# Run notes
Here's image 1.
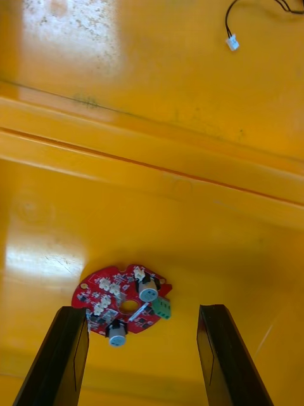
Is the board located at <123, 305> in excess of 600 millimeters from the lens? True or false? false
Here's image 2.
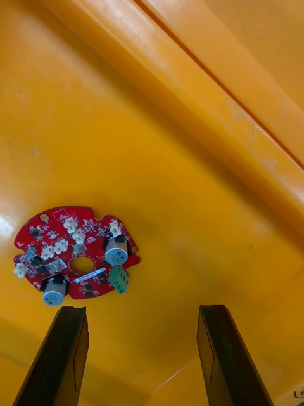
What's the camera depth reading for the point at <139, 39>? 97 millimeters
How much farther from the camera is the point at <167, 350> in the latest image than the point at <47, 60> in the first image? 71 millimeters
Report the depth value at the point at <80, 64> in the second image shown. 156 millimeters
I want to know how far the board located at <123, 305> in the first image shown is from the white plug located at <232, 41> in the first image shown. 234 millimeters
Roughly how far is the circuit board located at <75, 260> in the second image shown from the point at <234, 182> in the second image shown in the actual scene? 138 millimeters
